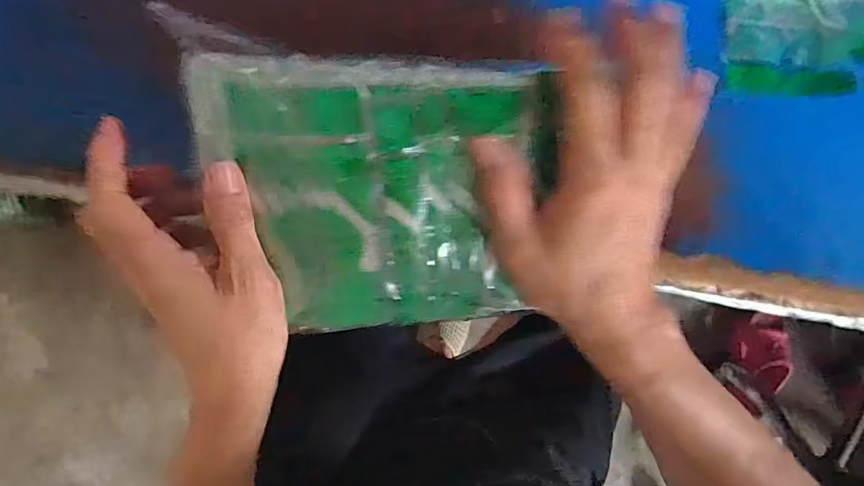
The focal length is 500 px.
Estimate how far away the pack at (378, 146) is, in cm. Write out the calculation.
Opposite edges: (195, 164), (557, 164)
Actual size ≈ 20.1 cm
Size in pixels = 557 - 195 = 362 px
Distance = focal length * actual size / size in pixels = 500 * 20.1 / 362 = 27.8 cm
